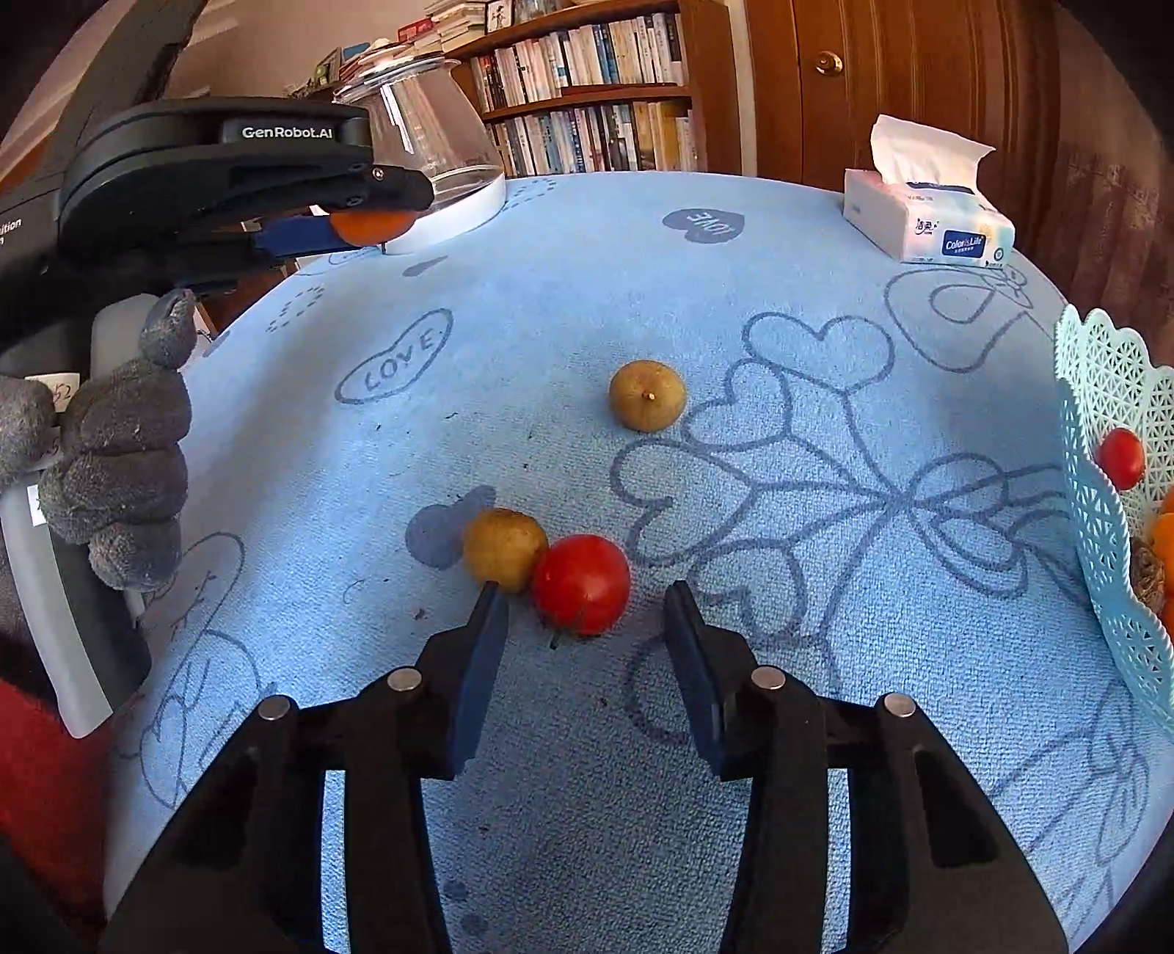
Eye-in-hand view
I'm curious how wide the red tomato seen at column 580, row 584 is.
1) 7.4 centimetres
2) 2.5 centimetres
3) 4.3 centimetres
2) 2.5 centimetres
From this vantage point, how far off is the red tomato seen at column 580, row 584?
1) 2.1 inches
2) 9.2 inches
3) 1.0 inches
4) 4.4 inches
4) 4.4 inches
